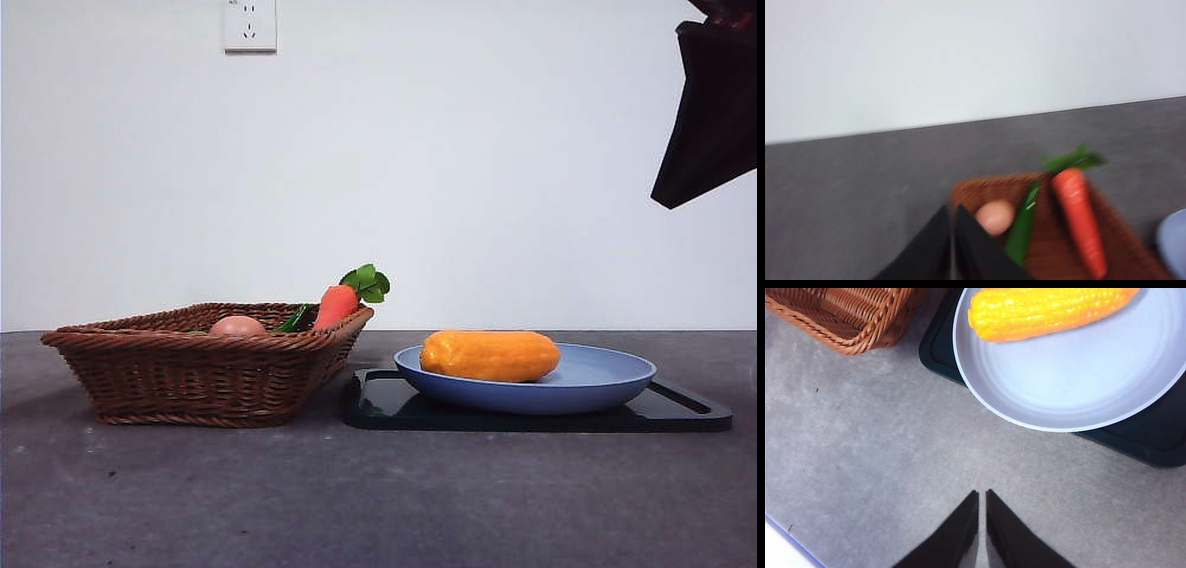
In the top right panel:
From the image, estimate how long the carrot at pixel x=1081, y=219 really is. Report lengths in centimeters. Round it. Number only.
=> 14
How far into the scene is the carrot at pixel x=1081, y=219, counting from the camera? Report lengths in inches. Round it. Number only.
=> 18
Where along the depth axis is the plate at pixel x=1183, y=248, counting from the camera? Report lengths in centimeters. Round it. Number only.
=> 48
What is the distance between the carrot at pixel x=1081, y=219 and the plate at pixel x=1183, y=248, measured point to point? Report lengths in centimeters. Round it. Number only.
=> 15
